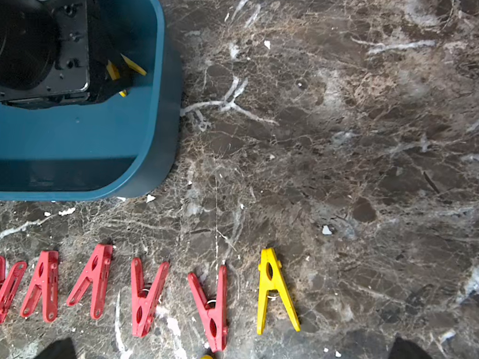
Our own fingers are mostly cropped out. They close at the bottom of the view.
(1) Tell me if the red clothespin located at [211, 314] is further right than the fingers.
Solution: no
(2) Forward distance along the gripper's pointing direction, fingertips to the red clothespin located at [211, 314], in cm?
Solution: Around 10.2 centimeters to go.
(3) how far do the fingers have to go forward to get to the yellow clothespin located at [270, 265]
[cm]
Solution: About 12.1 centimeters, forward only.
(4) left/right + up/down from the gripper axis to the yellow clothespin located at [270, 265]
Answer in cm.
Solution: The gripper should go 2.9 centimeters right and 7.6 centimeters down.
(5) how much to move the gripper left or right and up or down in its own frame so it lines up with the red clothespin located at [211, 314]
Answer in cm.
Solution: In the gripper's own frame, pointing the fingers straight at the red clothespin located at [211, 314] calls for a shift of 1.5 centimeters left and 10.3 centimeters down.
